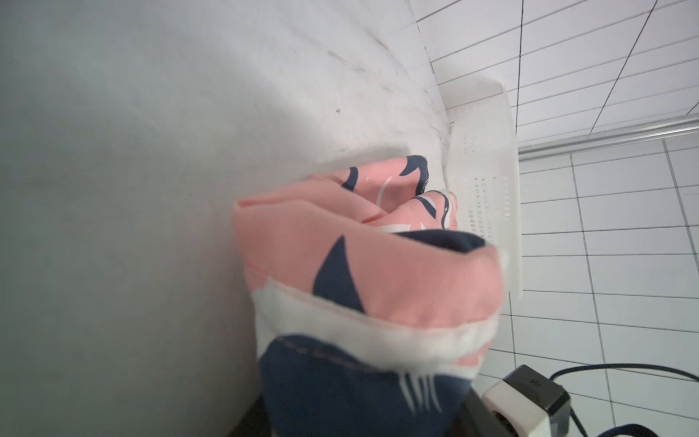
The depth at the spot at (426,47) is thirty-nine centimetres.
Out of the spot at (298,33) and the spot at (498,200), closest to the camera is the spot at (298,33).
The distance from the camera to the spot at (486,130) is forty-two centimetres.
The vector from the spot at (498,200) to the spot at (572,251) has a length of thirty-seven centimetres.
